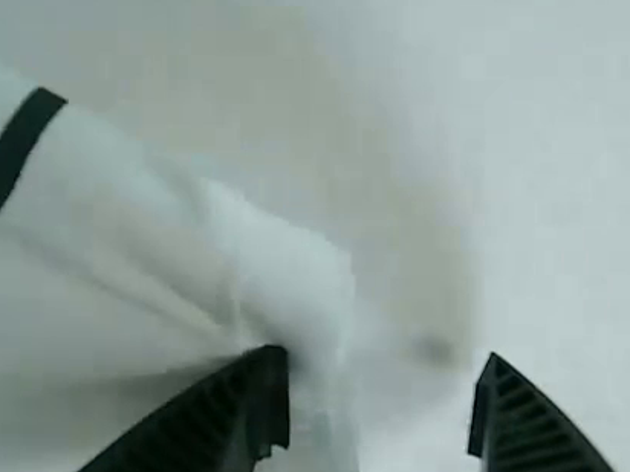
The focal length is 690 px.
Camera distance of pixel column 61, row 58? Tell me briefly.
=> Roughly 0.111 m from the viewpoint.
Distance of the white shirt near column 285, row 283 from the lens? Tell me briefly.
=> Around 0.119 m.
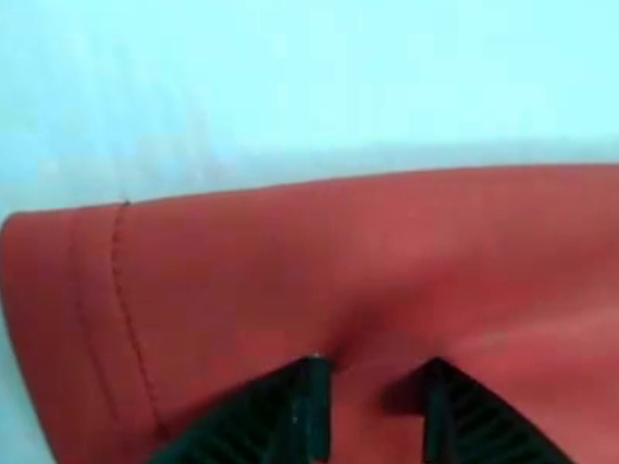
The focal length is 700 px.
Camera distance of pixel column 426, row 234? Tell me briefly.
=> Roughly 0.136 m from the viewpoint.
Distance of the red shirt near column 607, row 313 from the lens? Tell me briefly.
=> Around 0.146 m.
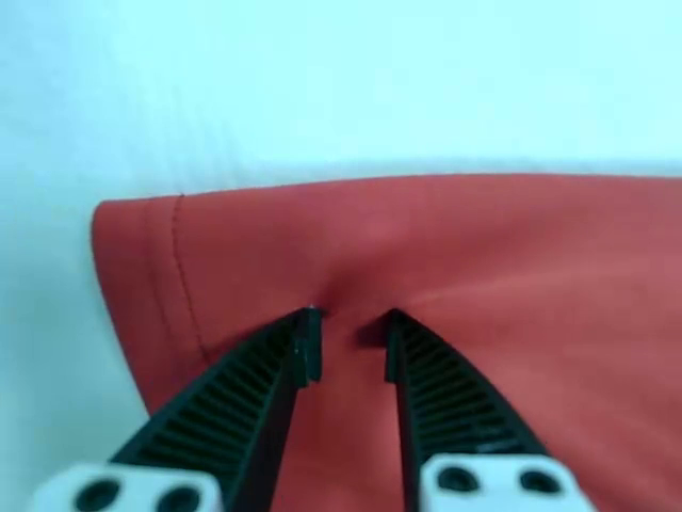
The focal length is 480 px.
Camera distance of pixel column 549, row 187? Tell me briefly.
=> Roughly 0.128 m from the viewpoint.
Distance of the red cloth near column 480, row 244 from the lens? Tell me briefly.
=> Around 0.128 m.
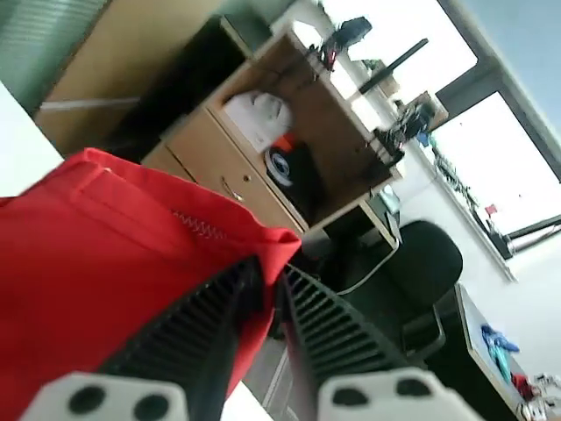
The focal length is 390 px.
Camera distance of the wooden cabinet near column 289, row 115? Tell me briefly.
=> Roughly 1.344 m from the viewpoint.
Distance of the office chair near column 421, row 264 from the lens? Tell me briefly.
=> Around 1.935 m.
